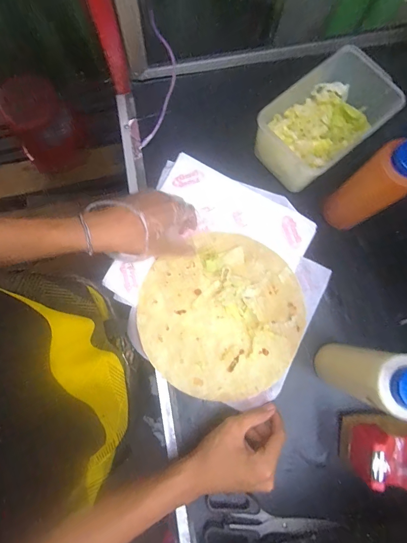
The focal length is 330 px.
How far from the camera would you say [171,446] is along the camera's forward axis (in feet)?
1.60

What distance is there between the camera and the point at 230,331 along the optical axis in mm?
509

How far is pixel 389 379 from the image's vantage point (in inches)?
13.46

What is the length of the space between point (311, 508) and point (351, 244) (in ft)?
1.30

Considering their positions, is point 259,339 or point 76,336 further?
point 259,339

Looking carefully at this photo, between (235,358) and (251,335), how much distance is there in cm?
4.2

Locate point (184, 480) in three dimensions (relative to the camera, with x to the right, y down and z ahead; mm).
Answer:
(-24, 260, 428)

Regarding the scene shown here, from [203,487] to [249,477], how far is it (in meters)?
0.06

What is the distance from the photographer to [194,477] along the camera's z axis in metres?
0.43

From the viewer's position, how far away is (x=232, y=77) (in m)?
0.60

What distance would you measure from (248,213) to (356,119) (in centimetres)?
23.6

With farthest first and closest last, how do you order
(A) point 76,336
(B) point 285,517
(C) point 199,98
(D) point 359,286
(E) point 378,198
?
(C) point 199,98, (D) point 359,286, (B) point 285,517, (E) point 378,198, (A) point 76,336

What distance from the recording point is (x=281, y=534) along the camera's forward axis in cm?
46.8

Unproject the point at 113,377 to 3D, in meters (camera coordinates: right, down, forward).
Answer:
(-0.106, 0.124, 0.389)

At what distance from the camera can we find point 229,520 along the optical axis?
1.541 feet

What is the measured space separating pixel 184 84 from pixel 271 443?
59.5cm

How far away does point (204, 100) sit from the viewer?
61.8 centimetres

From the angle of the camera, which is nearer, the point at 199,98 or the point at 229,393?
the point at 229,393

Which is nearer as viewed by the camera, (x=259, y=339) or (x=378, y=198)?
(x=378, y=198)

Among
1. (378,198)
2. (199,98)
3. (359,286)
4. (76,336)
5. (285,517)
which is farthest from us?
(199,98)

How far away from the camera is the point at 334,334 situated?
1.710ft

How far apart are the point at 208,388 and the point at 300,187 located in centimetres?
34.6

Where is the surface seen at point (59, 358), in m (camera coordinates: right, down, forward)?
(-0.148, 0.089, 0.336)
